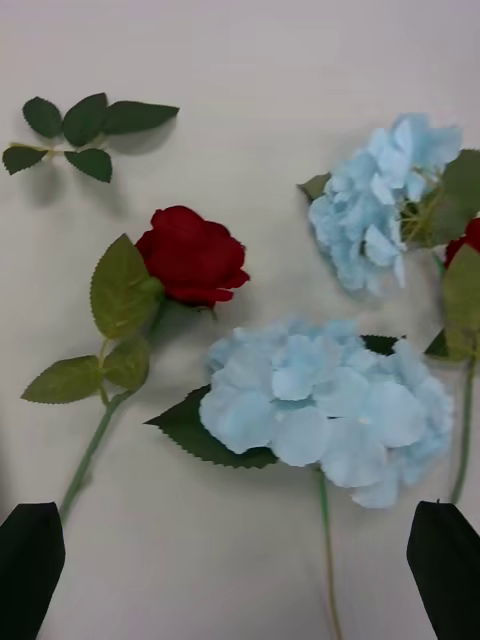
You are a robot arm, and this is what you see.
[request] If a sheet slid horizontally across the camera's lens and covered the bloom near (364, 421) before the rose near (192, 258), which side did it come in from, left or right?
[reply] right
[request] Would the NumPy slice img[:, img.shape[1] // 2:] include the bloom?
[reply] yes
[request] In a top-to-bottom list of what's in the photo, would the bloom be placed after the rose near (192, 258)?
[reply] yes
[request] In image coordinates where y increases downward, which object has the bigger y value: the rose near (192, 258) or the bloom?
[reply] the bloom
